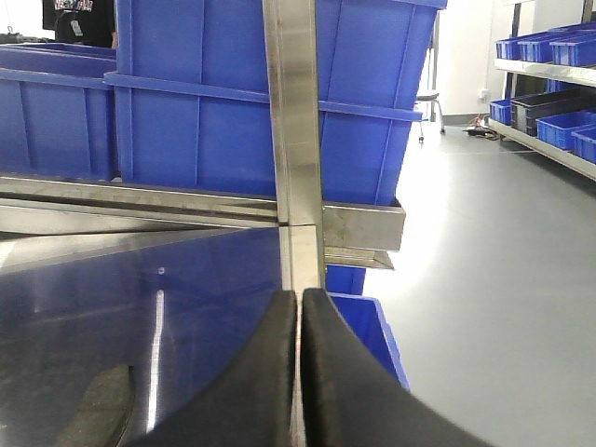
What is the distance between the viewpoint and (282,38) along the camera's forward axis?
0.58 m

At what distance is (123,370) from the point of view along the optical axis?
370mm

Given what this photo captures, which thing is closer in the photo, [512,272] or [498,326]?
[498,326]

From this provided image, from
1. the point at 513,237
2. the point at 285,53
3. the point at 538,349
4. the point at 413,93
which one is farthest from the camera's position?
the point at 513,237

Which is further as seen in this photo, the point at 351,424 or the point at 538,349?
the point at 538,349

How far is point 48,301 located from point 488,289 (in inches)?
77.89

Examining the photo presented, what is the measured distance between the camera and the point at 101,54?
41.81 inches

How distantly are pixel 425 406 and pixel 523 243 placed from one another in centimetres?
272.1

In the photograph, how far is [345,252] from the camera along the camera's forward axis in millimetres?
779

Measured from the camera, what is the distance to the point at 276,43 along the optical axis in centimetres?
58.6

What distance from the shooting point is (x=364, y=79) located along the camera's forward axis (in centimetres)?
69.8

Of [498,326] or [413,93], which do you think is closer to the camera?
[413,93]

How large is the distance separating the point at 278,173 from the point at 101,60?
0.51 metres

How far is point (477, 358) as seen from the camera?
1.65 metres

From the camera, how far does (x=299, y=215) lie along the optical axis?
0.67 m

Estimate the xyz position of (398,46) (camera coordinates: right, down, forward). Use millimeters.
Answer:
(148, -238, 685)

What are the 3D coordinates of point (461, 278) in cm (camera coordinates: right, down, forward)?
(77.1, 33.8, 218.9)

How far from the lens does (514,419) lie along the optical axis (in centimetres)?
139.4

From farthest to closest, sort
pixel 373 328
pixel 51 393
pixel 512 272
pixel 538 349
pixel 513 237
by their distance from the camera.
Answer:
pixel 513 237 → pixel 512 272 → pixel 538 349 → pixel 373 328 → pixel 51 393

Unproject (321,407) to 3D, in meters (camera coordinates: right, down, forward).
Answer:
(0.004, 0.030, 0.070)

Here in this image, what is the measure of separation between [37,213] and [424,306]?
1.66 m

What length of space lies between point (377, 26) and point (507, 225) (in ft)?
7.76

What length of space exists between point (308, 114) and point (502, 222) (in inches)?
98.15
